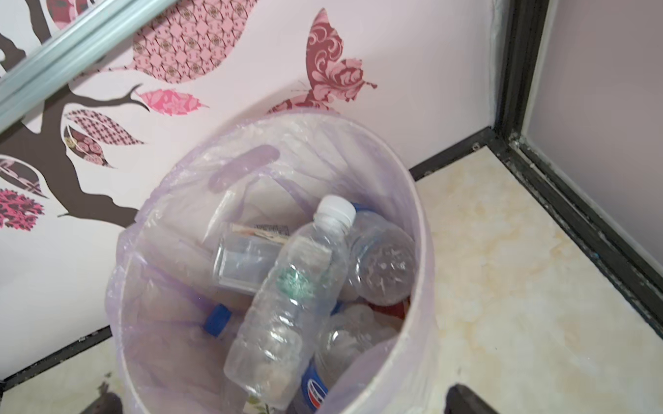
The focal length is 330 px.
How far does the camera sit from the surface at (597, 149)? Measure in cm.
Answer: 48.6 centimetres
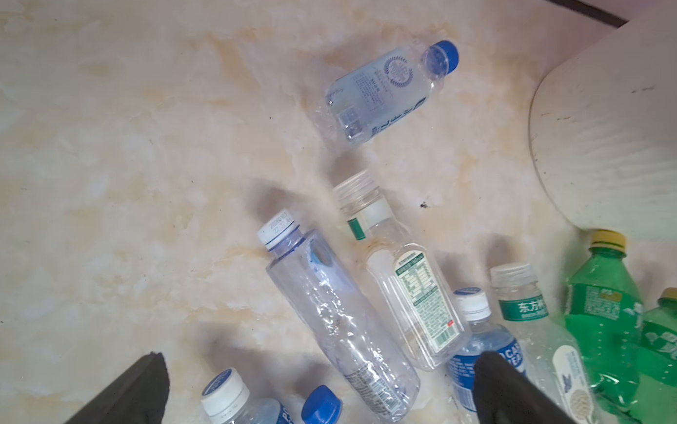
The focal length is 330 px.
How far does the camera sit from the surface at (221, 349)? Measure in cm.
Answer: 27.9 centimetres
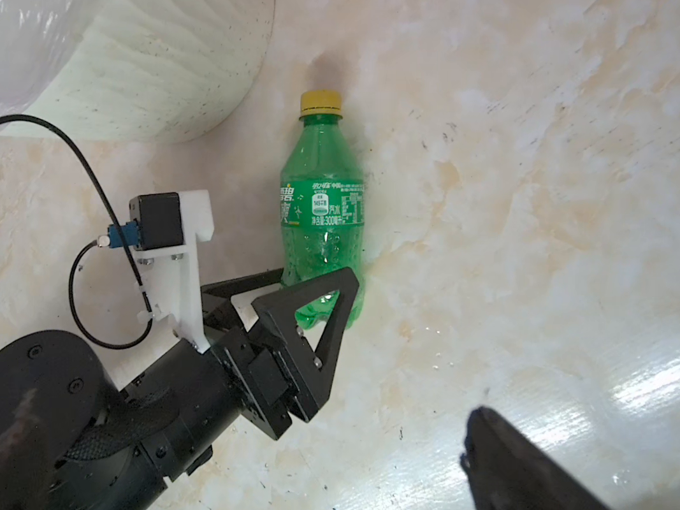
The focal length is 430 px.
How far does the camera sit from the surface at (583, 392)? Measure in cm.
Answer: 32.4 centimetres
